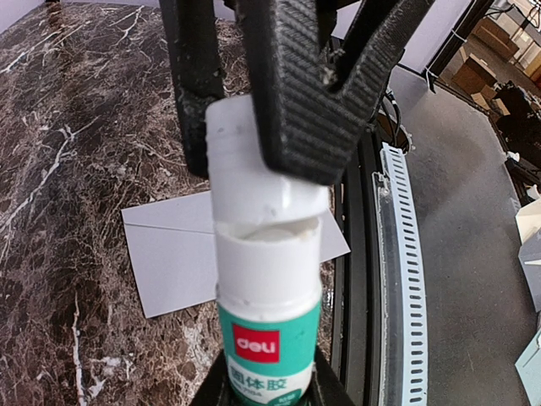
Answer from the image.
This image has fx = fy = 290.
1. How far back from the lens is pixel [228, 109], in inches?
1.9 inches
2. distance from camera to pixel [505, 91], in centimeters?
237.9 centimeters
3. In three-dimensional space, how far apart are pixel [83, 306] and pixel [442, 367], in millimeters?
384 millimeters
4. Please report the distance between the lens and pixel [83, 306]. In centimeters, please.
21.1 centimeters
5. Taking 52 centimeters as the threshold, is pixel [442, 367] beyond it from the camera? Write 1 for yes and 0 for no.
0
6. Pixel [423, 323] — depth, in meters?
0.281 meters
